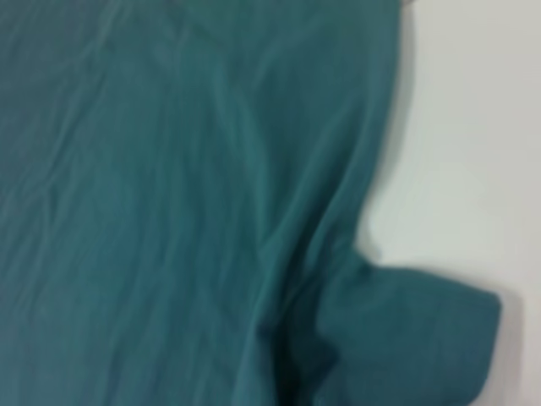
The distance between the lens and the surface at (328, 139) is 11.1 inches.
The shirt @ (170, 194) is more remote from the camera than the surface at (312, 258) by 2.4 inches.
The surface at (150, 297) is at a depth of 11.4 inches.
